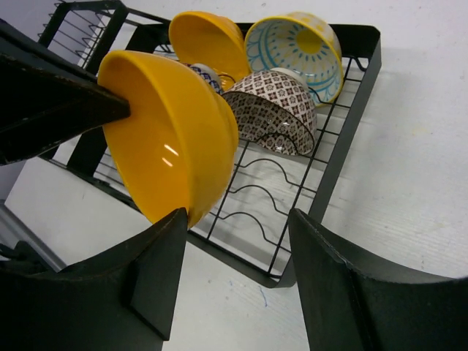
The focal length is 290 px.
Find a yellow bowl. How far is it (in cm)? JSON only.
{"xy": [205, 38], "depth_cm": 39.4}
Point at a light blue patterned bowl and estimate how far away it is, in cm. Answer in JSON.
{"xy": [296, 42], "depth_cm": 34.4}
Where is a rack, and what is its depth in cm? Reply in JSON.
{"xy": [243, 232], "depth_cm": 36.5}
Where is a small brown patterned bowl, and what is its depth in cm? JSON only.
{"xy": [268, 99], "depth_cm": 26.0}
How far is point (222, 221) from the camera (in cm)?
38.2
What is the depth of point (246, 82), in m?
0.279
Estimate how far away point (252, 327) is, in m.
0.327
